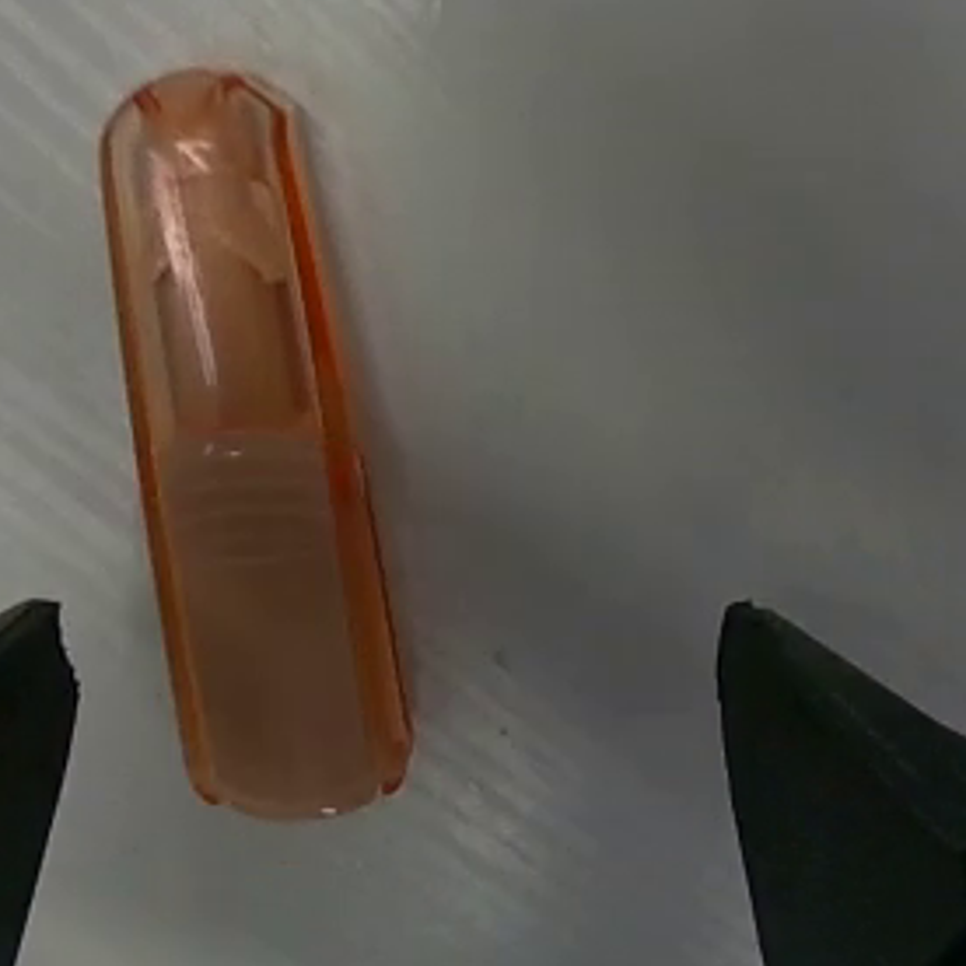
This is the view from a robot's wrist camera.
Along its longest axis, how long is the orange capsule in inches? 3.4 inches.
Width across the orange capsule, please. Report lengths in inches. 0.9 inches.
